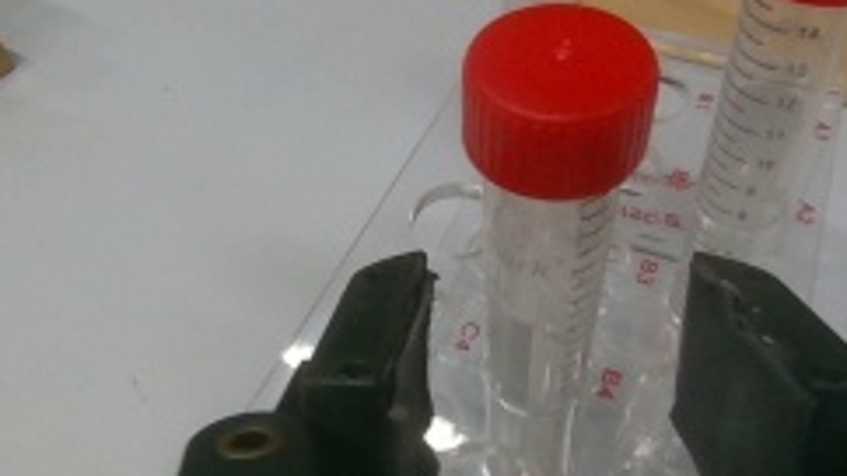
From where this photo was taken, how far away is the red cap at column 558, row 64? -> 7.8 cm
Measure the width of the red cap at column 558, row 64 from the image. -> 1.9 cm
